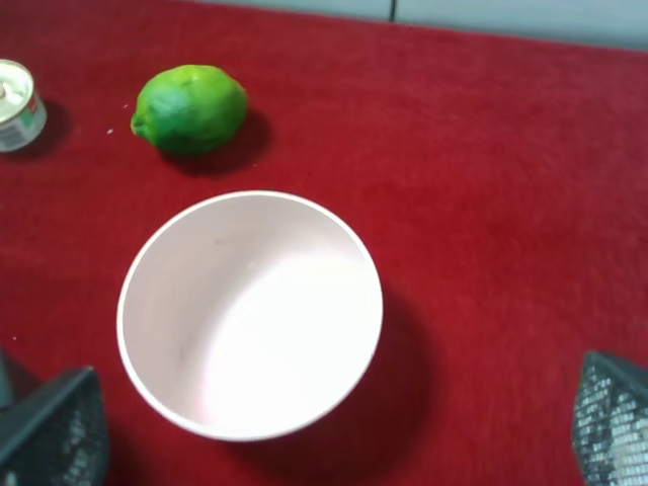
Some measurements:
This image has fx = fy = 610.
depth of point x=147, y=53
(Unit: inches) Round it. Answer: 21 inches
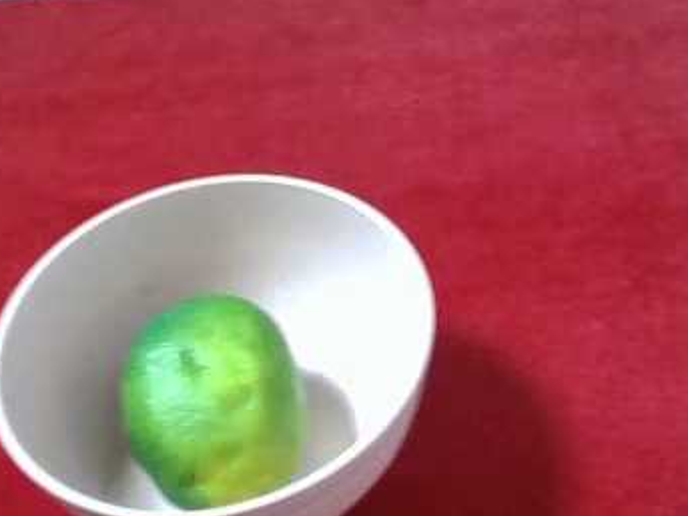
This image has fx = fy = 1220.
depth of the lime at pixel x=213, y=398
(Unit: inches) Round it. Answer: 16 inches
